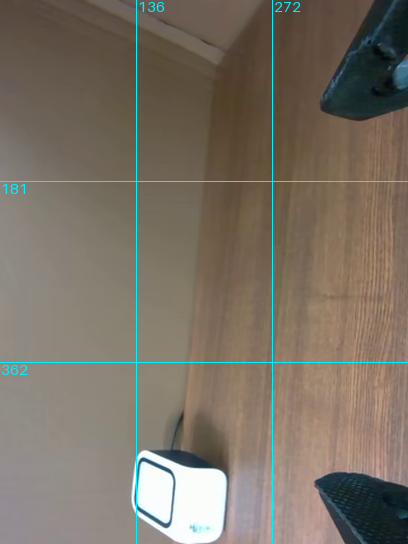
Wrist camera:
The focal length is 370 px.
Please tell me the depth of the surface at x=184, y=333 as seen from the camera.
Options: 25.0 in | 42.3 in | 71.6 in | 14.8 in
25.0 in
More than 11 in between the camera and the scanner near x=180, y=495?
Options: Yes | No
Yes
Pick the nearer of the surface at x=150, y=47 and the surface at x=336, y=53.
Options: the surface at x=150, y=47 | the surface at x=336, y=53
the surface at x=336, y=53
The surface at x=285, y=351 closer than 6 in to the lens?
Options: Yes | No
No
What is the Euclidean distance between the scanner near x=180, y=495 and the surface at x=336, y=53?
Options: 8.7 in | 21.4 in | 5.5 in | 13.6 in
21.4 in
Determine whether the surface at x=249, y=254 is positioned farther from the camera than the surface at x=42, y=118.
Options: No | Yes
No
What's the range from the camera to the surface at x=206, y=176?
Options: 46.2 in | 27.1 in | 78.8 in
27.1 in
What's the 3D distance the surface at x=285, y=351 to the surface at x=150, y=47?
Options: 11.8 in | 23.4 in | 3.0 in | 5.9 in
23.4 in
